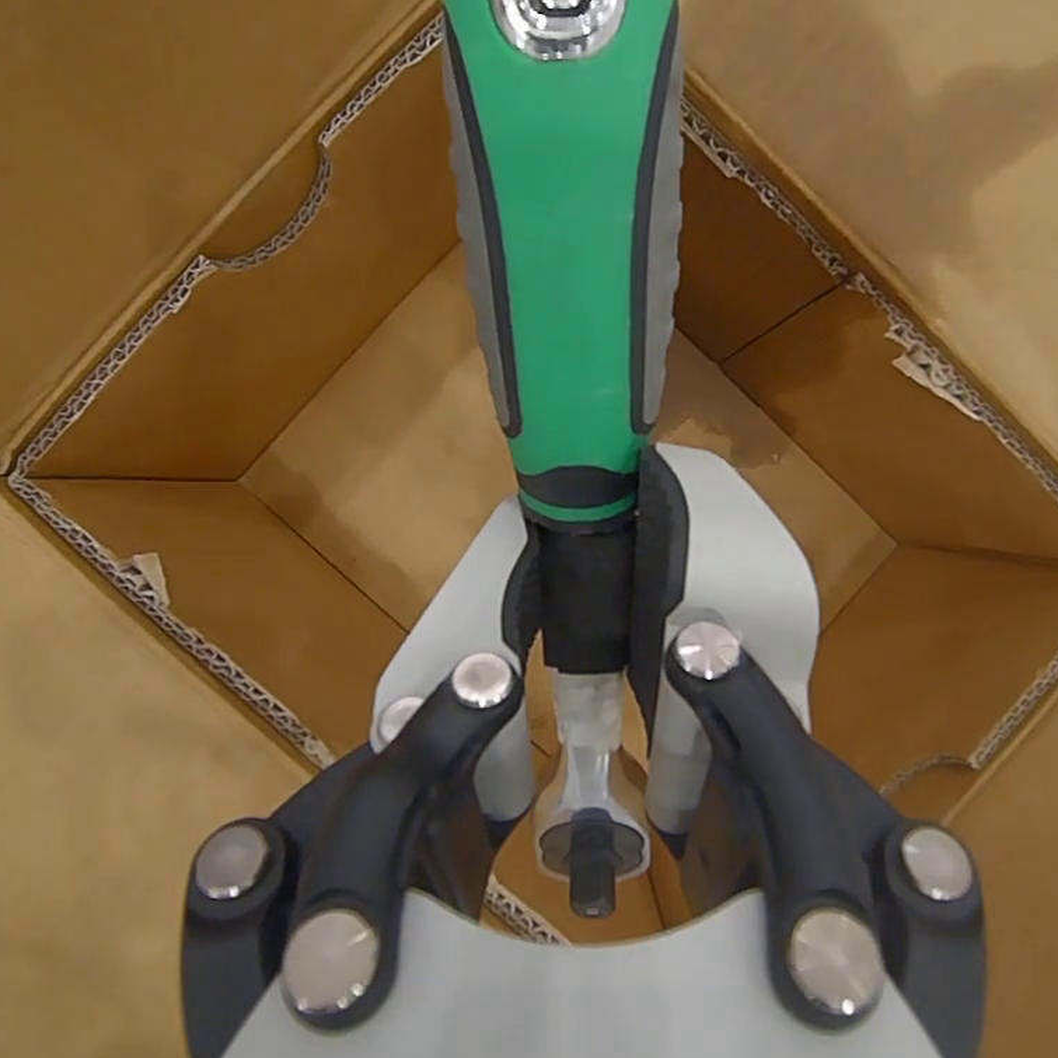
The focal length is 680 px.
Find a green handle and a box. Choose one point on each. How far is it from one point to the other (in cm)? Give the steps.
Green handle: pixel (564, 138), depth ≈ 8.1 cm
Box: pixel (97, 199), depth ≈ 17.3 cm
Offset across the image ≈ 13.2 cm
Depth offset = 17.3 - 8.1 = 9.2 cm
Straight-line distance = sqrt(offset across the image^2 + depth offset^2) = sqrt(13.2^2 + 9.2^2) = 16.1 cm
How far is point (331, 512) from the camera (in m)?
0.352
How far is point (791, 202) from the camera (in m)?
0.214
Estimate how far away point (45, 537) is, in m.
0.197
